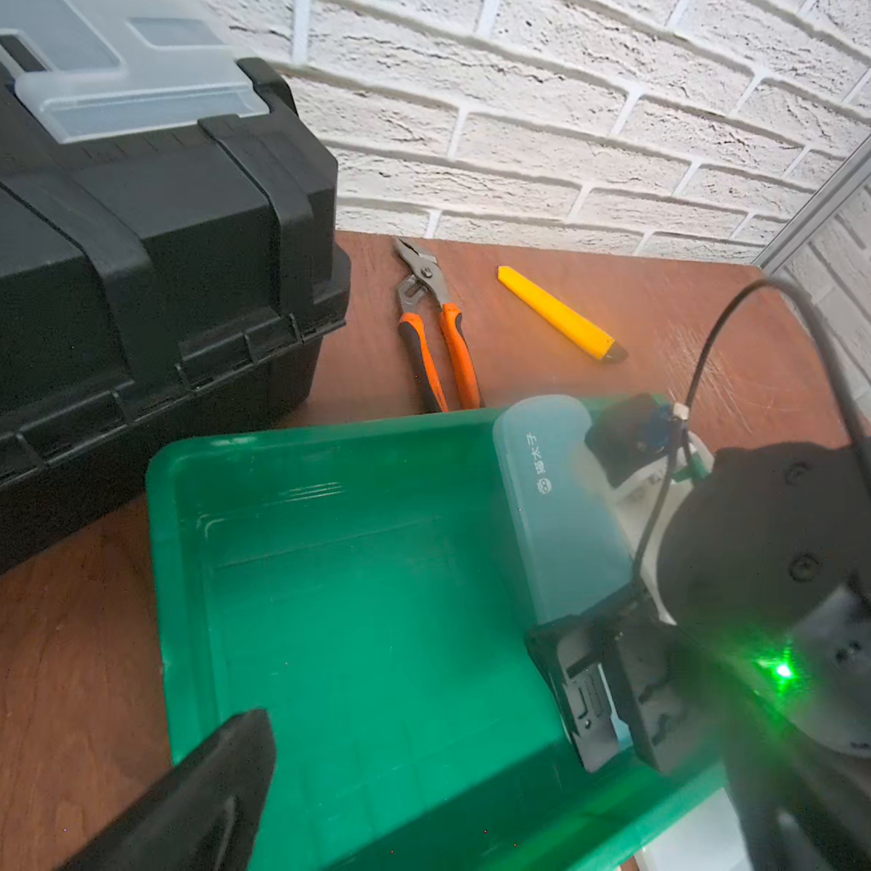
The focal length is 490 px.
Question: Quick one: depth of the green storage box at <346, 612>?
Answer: 0.293 m

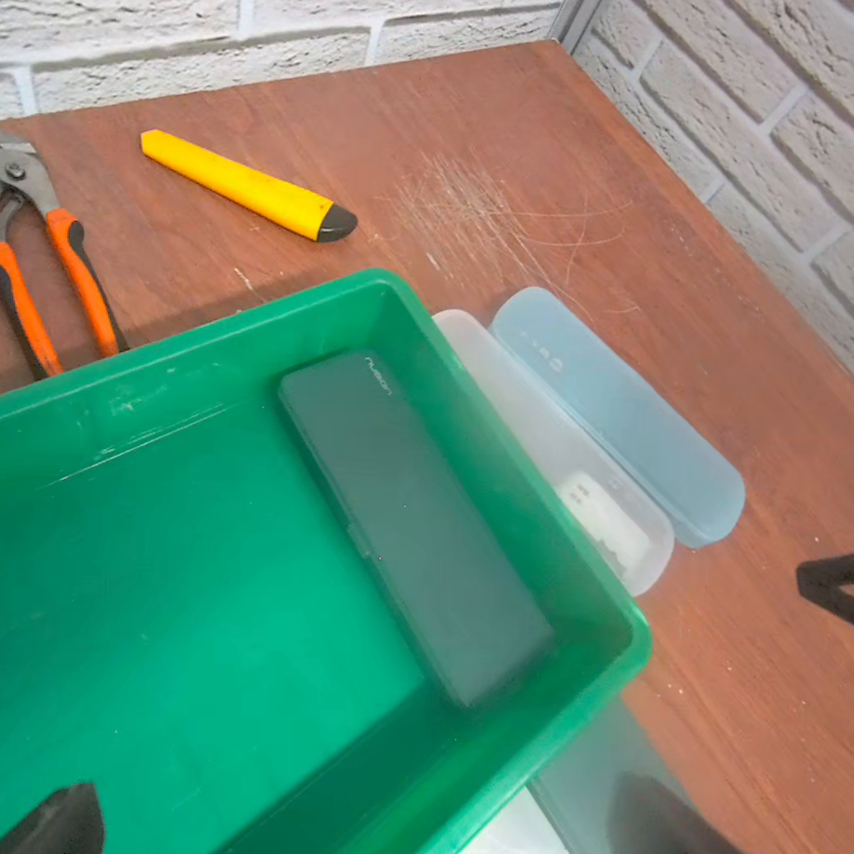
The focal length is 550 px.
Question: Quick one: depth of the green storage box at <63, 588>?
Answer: 0.263 m

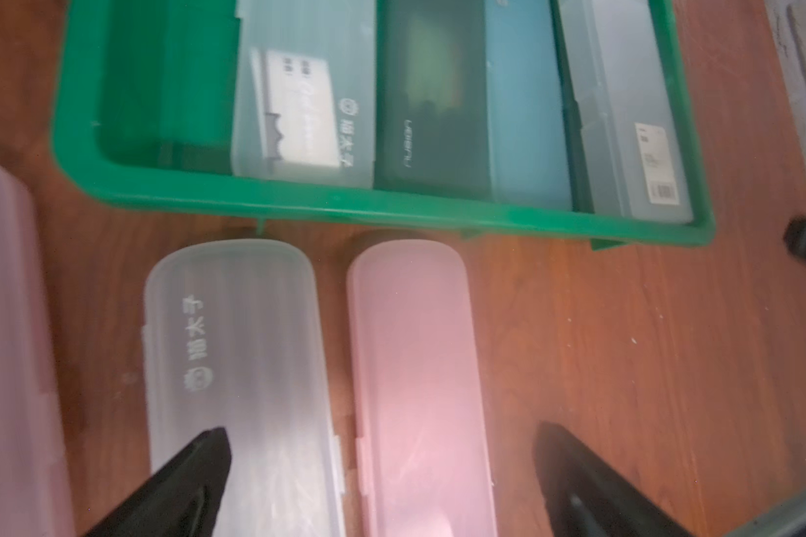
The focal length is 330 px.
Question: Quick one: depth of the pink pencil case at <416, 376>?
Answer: 0.185 m

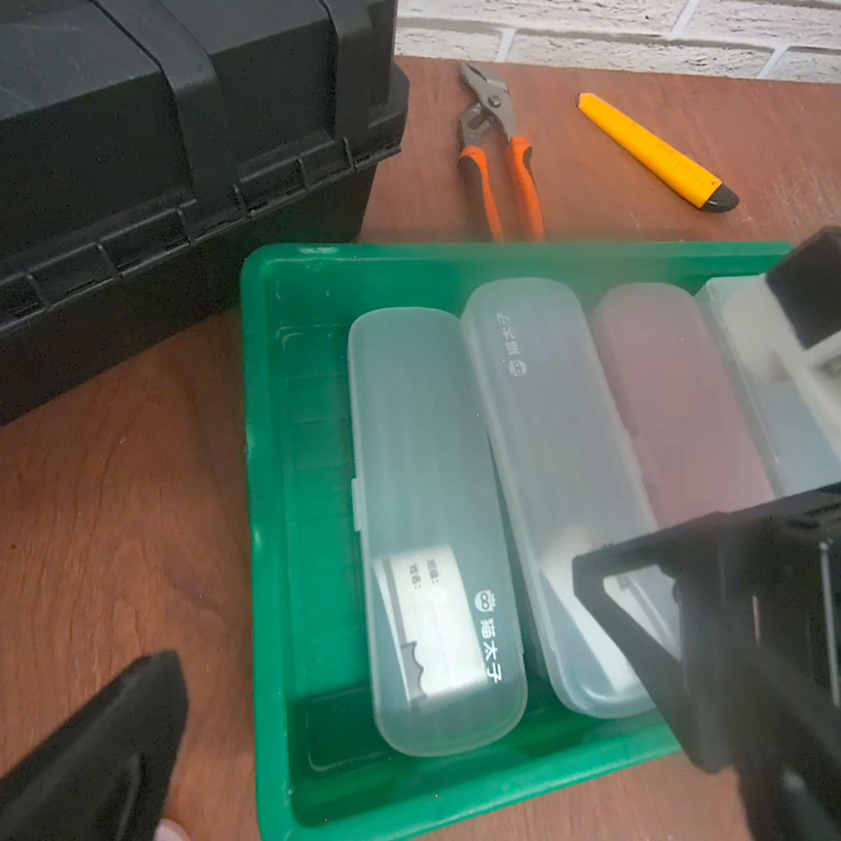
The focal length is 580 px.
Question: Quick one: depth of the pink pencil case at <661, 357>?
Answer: 0.364 m

